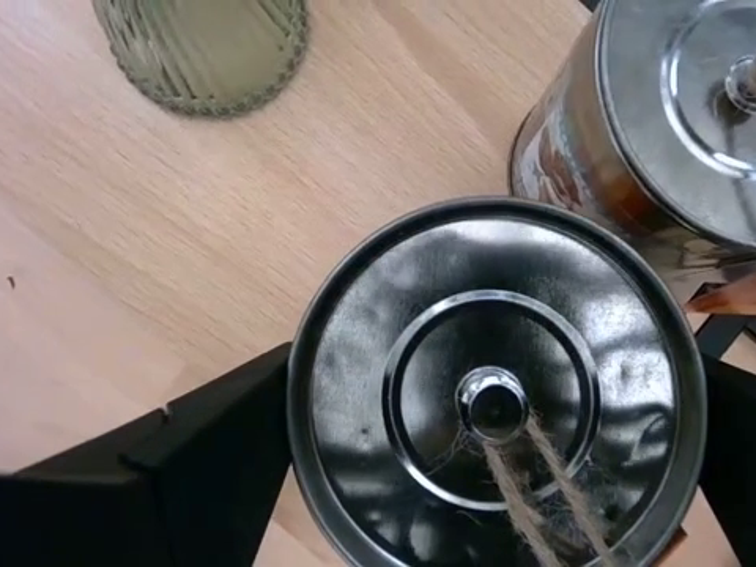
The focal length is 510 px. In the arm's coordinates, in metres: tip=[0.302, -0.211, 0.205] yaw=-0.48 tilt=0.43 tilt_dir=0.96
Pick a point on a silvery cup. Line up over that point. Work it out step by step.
Silvery cup: pixel (490, 392)
Going straight down, the gripper lands at: (488, 368)
Gap right in the picture: about -0.002 m
Gap up in the picture: about -0.002 m
Picture right, in the arm's axes = (cos(yaw), sin(yaw)) = (cos(-0.48), sin(-0.48)) = (0.887, -0.462)
Picture up, in the arm's axes = (-sin(yaw), cos(yaw)) = (0.462, 0.887)
Move = gap right * picture right + gap up * picture up = -0.002 * (0.887, -0.462) + (-0.002) * (0.462, 0.887) = (-0.003, -0.001) m
Goal = tip + move = (0.302, -0.211) + (-0.003, -0.001) = (0.299, -0.212) m
Distance to move = sqrt((-0.003)^2 + (-0.001)^2) = 0.003 m
Lined up before the move (within 0.02 m)? 0.003 < 0.02, so yes
